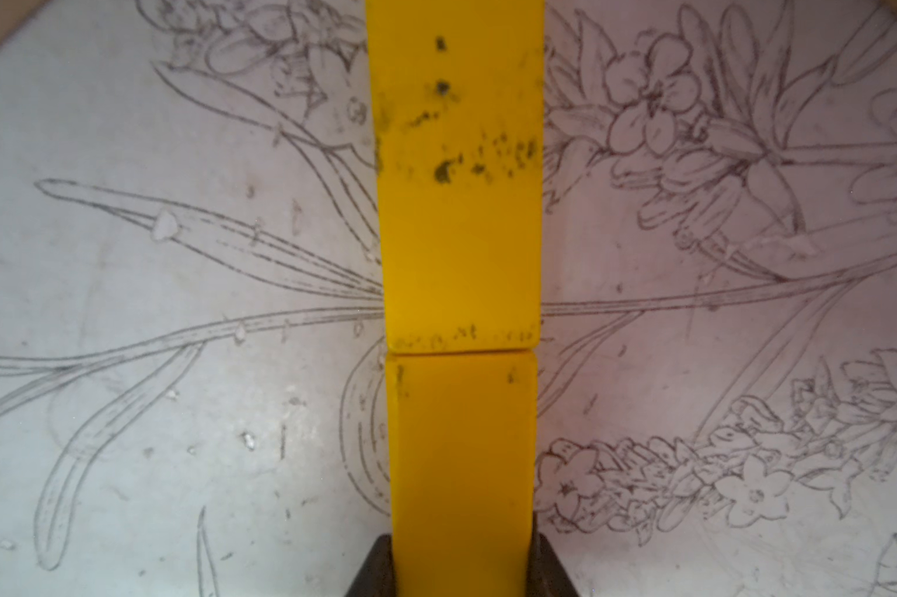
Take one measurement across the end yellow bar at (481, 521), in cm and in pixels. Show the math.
Real span ≈ 2.9 cm
Opposite edges: (392, 521), (531, 521)
Span in pixels = 531 - 392 = 139 px
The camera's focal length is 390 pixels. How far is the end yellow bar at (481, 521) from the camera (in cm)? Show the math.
Depth = focal length × real span / span in pixels = 390 × 2.9 / 139 = 8.1 cm
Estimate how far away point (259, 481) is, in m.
0.094
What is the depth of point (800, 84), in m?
0.085
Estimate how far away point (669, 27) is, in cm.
8.1
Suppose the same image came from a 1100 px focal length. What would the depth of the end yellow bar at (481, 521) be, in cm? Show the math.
Depth = focal length × real span / span in pixels = 1100 × 2.9 / 139 = 22.9 cm
